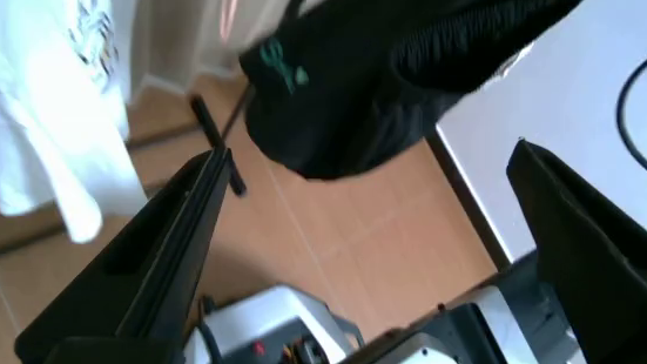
Prompt: camera to the point at 150,75 distance pls
In m, please. Just the number.
Response: 1.3

Prompt: How far away does the point at 442,132 sit from the point where this was shot in m? Just the number.
Response: 1.8

Prompt: Looking at this photo, what's the depth of the point at 161,63 in m? Just the number.
Response: 1.2

Prompt: How far is the point at 47,295 from the point at 618,177 in m? Just the number.
Response: 1.8

Prompt: If I'm looking through this camera, how far away is the point at 47,295 in m? Just the number.
Response: 1.1

Prompt: Pick the farther one: the point at 618,177 or the point at 531,281.
Response: point at 618,177

Prompt: how far is it the point at 531,281 to the point at 442,132
In m, please. Just the number.
Response: 1.3

Prompt: I want to know how far the point at 235,134 is from the camera. In m, please. Just the number.
Response: 1.4

